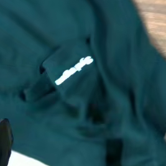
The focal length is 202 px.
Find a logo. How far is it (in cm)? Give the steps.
Position in the image: (73, 70)
Edges: (54, 82), (91, 57)
Apparent span = sqrt((91 - 54)^2 + (82 - 57)^2) = 45 px
True span ≈ 6.3 cm
Distance = focal length * true span / apparent span = 202 * 6.3 / 45 = 28.3 cm
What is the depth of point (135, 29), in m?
0.28
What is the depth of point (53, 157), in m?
0.29
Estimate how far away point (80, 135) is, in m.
0.28
